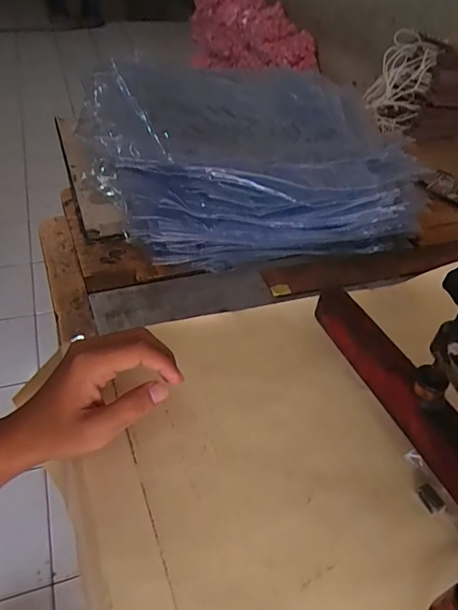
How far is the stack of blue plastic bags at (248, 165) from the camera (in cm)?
61.5
